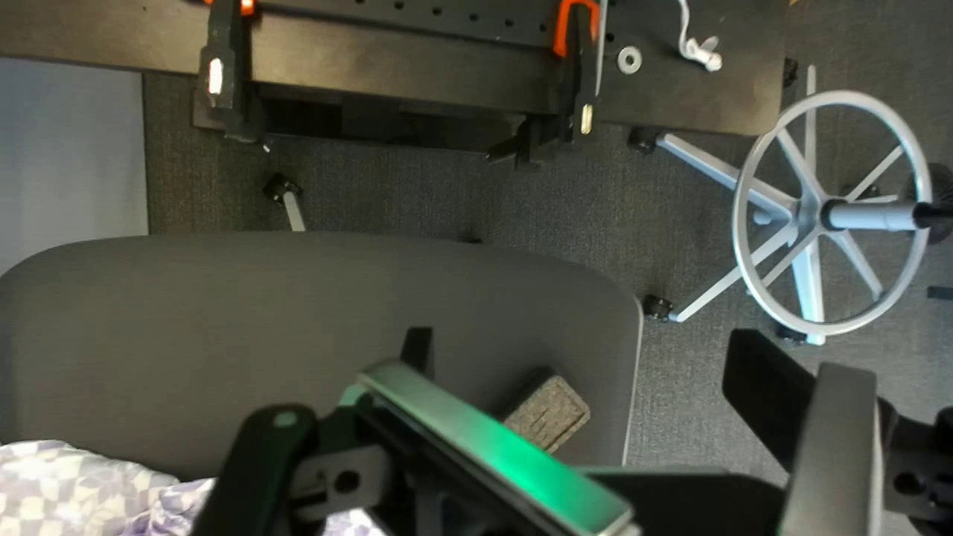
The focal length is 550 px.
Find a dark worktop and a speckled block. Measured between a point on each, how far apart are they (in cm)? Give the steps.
Dark worktop: pixel (417, 52), depth: about 38.3 cm
Speckled block: pixel (555, 410), depth: about 43.0 cm
Offset across the image: about 28.3 cm
Depth offset = 43.0 - 38.3 = 4.7 cm
Distance = sqrt(offset across the image^2 + depth offset^2) = sqrt(28.3^2 + 4.7^2) = 28.7 cm
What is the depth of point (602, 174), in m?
1.264
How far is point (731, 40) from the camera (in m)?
0.437
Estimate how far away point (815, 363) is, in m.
1.426
